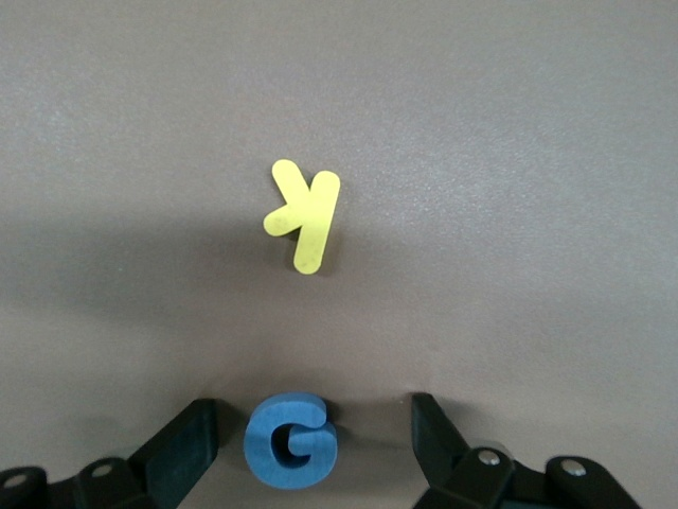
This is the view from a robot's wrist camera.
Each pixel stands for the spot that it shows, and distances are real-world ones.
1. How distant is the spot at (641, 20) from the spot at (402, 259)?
11.1 cm
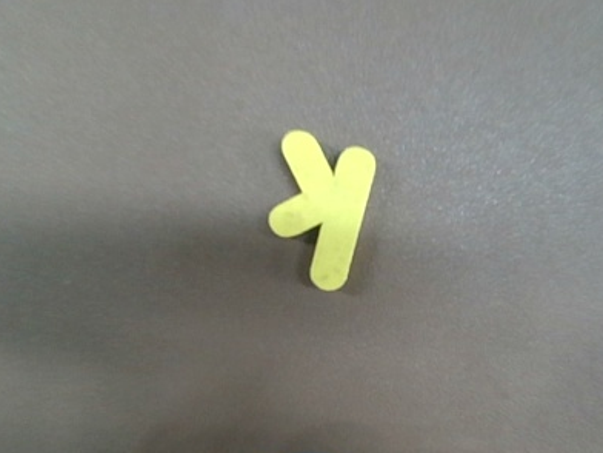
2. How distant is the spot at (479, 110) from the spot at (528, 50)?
1.8 cm
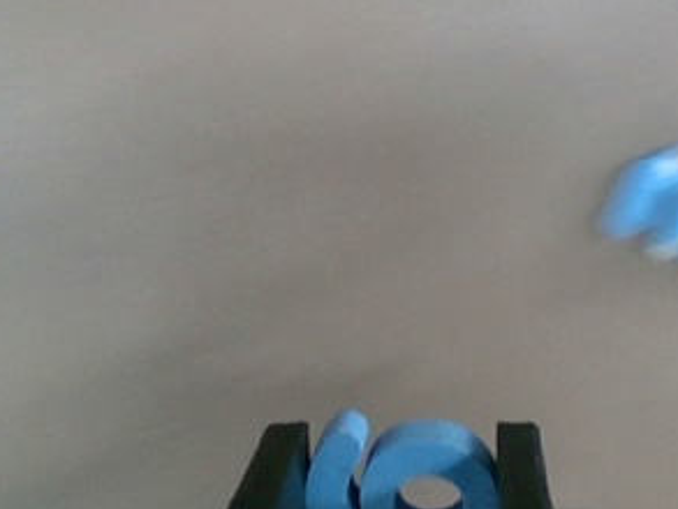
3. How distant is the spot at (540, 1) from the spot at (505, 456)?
12.2 cm
